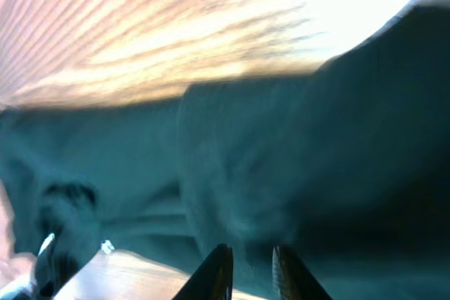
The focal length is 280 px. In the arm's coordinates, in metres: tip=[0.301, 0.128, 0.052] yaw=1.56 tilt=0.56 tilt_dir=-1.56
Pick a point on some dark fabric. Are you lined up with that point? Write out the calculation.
Dark fabric: pixel (345, 162)
Spot straight below the gripper: (311, 188)
Offset right in the picture ≈ 0.014 m
Offset up in the picture ≈ 0.017 m
Picture right, in the arm's axes = (cos(yaw), sin(yaw)) = (cos(1.56), sin(1.56)) = (0.011, 1.000)
Picture up, in the arm's axes = (-sin(yaw), cos(yaw)) = (-1.000, 0.011)
Move = offset right × picture right + offset up × picture up = 0.014 × (0.011, 1.000) + 0.017 × (-1.000, 0.011) = (-0.017, 0.014) m
Target = tip + move = (0.301, 0.128) + (-0.017, 0.014) = (0.284, 0.142) m
Distance to move = √((-0.017)² + 0.014²) = 0.022 m
Lined up (within 0.02 m)? 0.022 ≥ 0.02, so no
